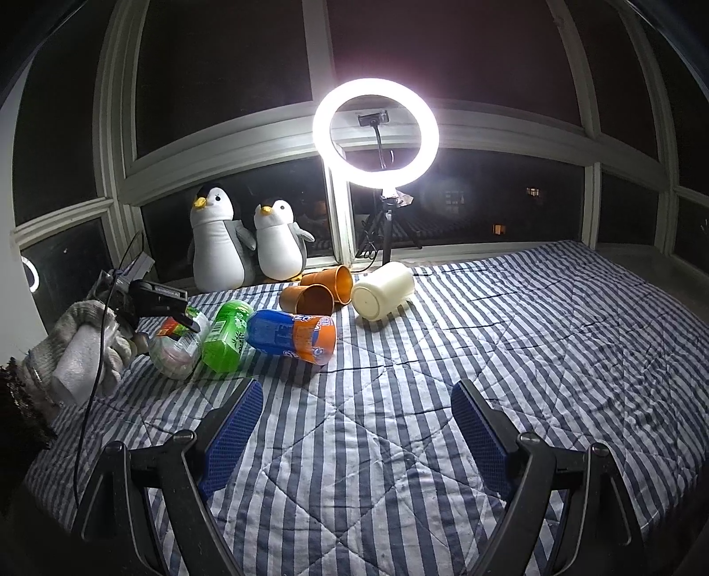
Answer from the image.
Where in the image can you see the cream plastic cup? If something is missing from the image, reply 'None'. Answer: 383,290
